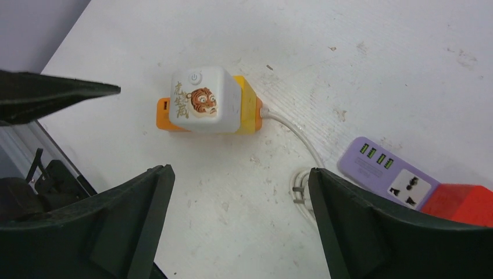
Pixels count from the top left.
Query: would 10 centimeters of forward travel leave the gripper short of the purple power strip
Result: no
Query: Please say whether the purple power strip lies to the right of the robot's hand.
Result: yes
